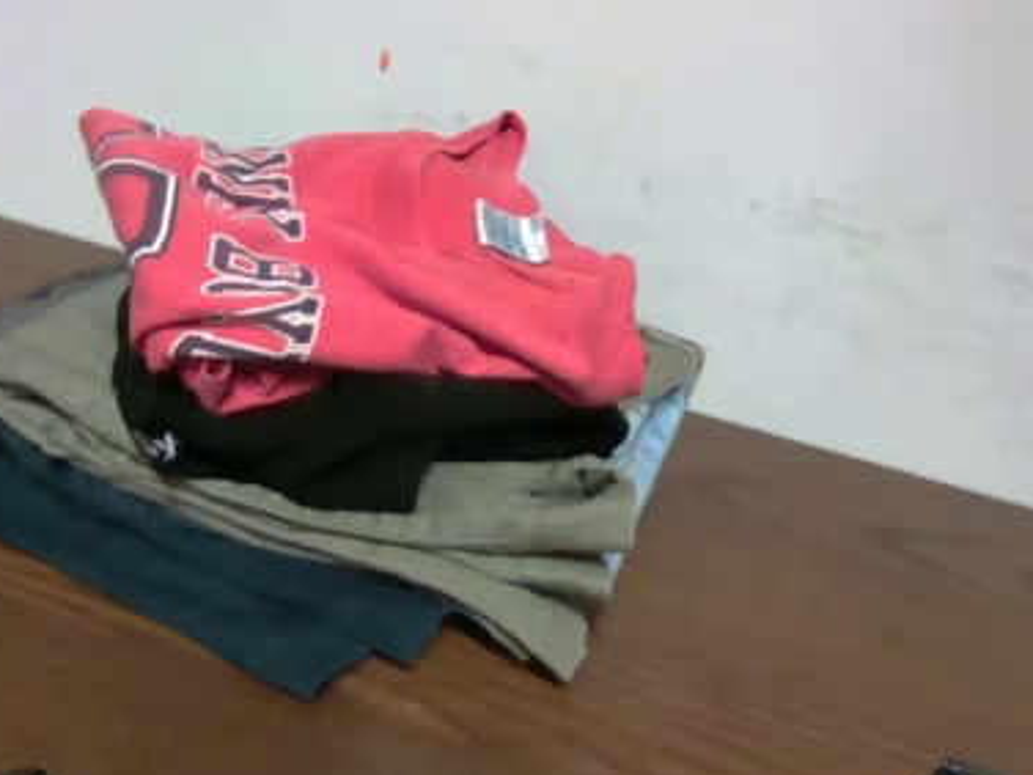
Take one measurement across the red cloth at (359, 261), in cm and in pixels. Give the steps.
Actual size ≈ 21.4 cm
Edges: (130, 261), (627, 261)
Apparent size = 627 − 130 = 497 px
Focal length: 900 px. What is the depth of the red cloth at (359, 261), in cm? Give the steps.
Distance = focal length × actual size ÷ apparent size = 900 × 21.4 ÷ 497 = 38.8 cm
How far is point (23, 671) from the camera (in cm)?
30.4
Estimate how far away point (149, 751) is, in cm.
28.8
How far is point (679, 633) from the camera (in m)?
0.403
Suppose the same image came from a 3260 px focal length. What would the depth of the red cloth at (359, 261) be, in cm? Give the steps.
Distance = focal length × actual size ÷ apparent size = 3260 × 21.4 ÷ 497 = 140.4 cm
